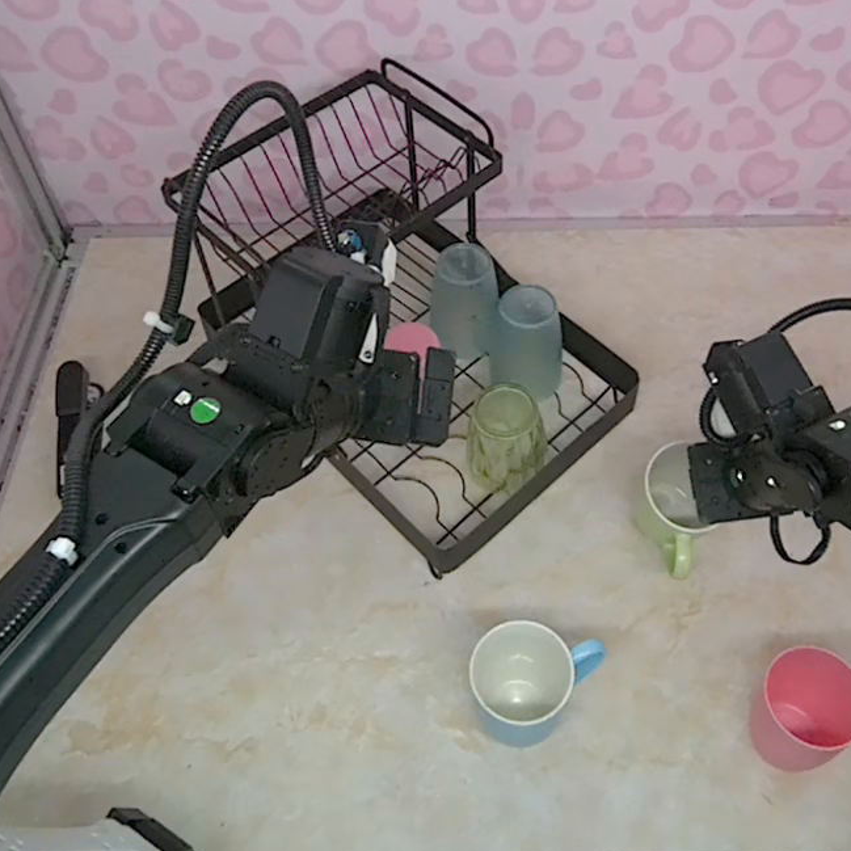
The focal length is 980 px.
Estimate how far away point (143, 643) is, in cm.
89.7
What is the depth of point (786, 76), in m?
1.106
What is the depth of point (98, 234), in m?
1.253
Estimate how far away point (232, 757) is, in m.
0.835
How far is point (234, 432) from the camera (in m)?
0.495
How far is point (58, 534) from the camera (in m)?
0.463
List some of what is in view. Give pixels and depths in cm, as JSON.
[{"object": "green transparent cup", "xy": [508, 435], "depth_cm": 91.7}, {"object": "blue mug white inside", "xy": [522, 675], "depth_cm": 86.0}, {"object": "pink cup", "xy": [811, 707], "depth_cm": 84.8}]
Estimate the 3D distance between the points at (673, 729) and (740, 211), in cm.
65.8
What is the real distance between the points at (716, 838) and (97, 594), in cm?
59.0
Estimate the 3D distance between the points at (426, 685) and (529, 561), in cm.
15.2
